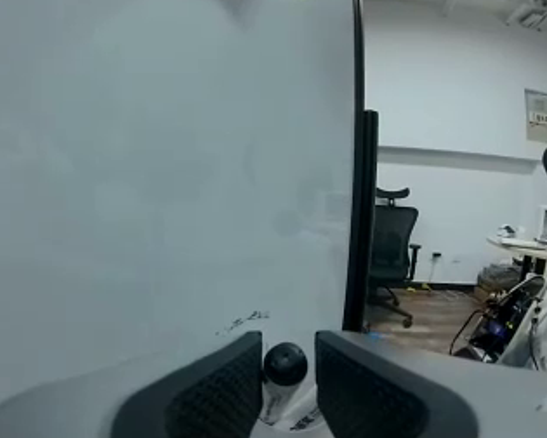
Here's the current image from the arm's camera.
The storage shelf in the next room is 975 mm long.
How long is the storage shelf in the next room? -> 975 mm
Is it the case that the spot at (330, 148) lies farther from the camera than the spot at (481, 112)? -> no
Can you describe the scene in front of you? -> My two black gripper fingers are around a marker-like object with a dark round end, in front of a large white board with a dark frame edge. To the right, the room opens onto white walls, a wooden-looking floor and an office chair. Beyond the chair there is a white-topped table with cables and equipment near it.
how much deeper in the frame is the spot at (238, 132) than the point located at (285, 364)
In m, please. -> Around 0.048m deeper.
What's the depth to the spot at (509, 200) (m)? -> Close to 2.221m.
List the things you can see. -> I can see a whiteboard, gripper fingers, a marker-like object, an office chair, a table, cables, a wall outlet and a sign on the wall.
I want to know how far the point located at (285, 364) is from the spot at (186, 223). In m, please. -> That's roughly 0.078m.
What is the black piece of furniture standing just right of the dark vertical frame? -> It is an office chair with a headrest.
